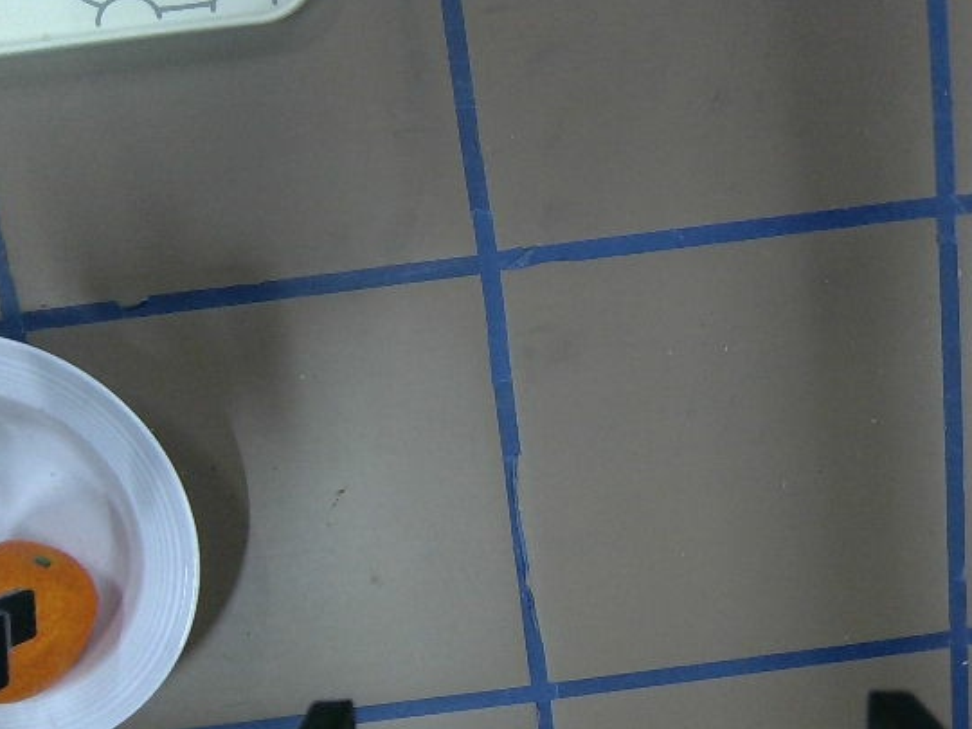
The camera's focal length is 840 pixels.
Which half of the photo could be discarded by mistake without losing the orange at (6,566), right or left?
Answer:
Right.
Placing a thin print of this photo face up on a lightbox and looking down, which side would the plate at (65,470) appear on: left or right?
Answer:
Left.
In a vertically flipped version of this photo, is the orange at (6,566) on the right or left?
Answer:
Left.
